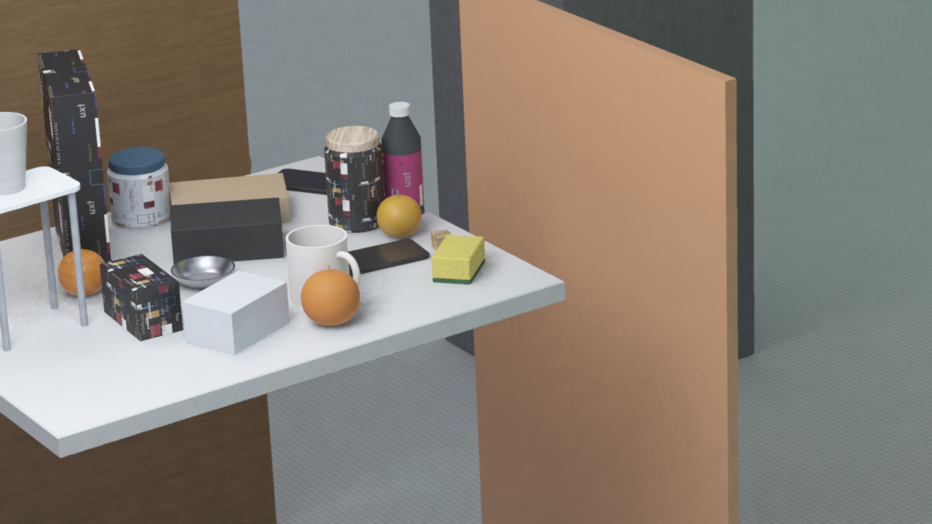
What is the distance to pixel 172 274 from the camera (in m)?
4.086

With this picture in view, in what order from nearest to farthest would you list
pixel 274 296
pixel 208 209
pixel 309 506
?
pixel 274 296, pixel 208 209, pixel 309 506

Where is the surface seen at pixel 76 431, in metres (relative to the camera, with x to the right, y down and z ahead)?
(-0.488, 0.212, 3.684)

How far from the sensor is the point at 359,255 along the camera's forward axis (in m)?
4.160

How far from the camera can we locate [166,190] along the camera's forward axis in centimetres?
430.9

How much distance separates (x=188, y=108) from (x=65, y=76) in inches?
23.28

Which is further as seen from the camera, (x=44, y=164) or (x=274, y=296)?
(x=44, y=164)

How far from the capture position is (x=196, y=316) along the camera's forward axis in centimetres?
389.2

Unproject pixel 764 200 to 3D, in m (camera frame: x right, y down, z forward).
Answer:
(0.648, -0.134, 6.383)

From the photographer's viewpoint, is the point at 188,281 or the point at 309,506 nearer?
the point at 188,281

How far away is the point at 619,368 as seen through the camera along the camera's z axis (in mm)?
4518

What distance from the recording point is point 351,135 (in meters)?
4.235

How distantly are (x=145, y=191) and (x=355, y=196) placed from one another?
31.2 centimetres

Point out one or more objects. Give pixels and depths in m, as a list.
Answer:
- mug (317, 255): 3.980 m

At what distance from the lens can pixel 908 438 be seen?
528.2 cm

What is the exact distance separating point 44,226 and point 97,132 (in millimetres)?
162

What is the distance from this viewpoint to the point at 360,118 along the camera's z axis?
6.973 meters

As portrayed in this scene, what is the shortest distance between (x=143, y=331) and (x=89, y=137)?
31.3cm
